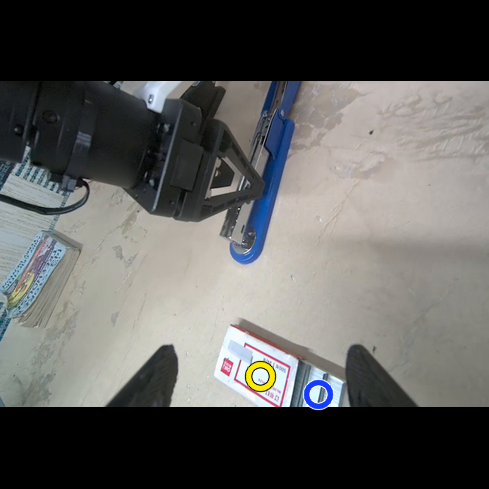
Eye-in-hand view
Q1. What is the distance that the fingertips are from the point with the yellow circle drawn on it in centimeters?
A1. 10.9 centimeters

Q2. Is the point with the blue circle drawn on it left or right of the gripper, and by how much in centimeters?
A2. Right: 3.9 centimeters

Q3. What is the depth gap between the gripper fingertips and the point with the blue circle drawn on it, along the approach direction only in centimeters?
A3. 3.8 centimeters

